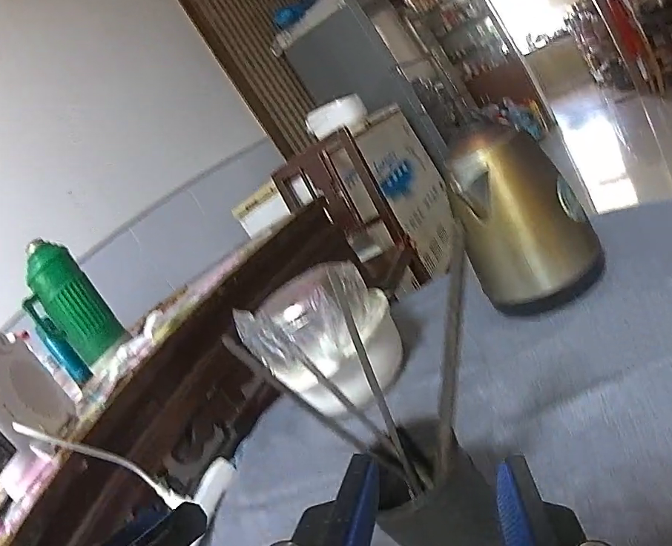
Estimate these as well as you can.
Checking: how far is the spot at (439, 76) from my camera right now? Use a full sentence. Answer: Along the camera's viewing axis, the spot at (439, 76) is 3.41 m out.
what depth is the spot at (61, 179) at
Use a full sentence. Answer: From the lens, the spot at (61, 179) is about 1.58 m away.
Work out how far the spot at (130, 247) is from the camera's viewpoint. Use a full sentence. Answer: The depth of the spot at (130, 247) is 1.74 m.
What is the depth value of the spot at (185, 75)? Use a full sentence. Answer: Judging by eye, the spot at (185, 75) is 2.26 m from the camera.
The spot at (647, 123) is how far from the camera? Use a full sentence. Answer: The camera sees the spot at (647, 123) at a depth of 2.64 m.
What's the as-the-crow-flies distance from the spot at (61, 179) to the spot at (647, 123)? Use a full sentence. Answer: The segment joining the spot at (61, 179) and the spot at (647, 123) has a length of 3.54 m.
